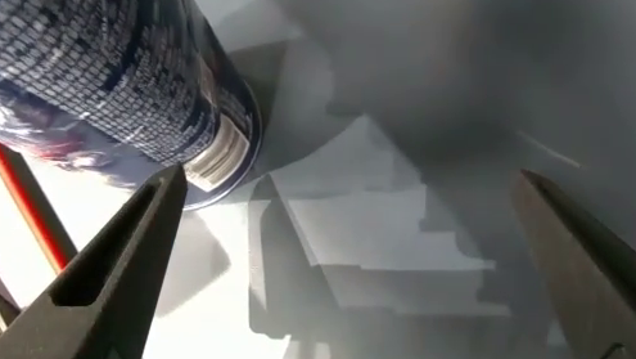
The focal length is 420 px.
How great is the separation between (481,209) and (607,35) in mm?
96

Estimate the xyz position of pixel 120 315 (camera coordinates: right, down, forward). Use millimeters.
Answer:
(-38, 26, 80)

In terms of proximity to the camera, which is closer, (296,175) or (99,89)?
(99,89)

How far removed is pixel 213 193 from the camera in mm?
181

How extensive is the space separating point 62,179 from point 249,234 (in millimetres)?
97

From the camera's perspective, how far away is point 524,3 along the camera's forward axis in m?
0.190

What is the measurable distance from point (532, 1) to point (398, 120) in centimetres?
8.2

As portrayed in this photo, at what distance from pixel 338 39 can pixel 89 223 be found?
0.144m

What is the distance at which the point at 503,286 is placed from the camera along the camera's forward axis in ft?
0.531

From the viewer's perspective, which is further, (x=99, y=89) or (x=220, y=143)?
(x=220, y=143)

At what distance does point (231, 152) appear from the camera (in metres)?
0.170

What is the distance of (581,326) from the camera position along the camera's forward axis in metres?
0.087

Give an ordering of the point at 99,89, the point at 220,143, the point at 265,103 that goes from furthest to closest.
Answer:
the point at 265,103 > the point at 220,143 > the point at 99,89

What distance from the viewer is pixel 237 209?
18.6 cm

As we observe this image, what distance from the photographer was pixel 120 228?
94 mm

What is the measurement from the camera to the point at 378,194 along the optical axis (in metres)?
0.178

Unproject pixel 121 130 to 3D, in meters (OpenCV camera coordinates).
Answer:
(-0.052, -0.013, 0.111)

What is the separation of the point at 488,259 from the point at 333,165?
7.4cm

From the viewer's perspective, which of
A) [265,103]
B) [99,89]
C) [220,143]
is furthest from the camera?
[265,103]

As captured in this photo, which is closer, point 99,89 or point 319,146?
point 99,89

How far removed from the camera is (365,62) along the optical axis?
0.636 ft

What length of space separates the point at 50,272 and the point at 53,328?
145 millimetres

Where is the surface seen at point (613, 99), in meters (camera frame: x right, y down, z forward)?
(0.124, -0.034, 0.176)
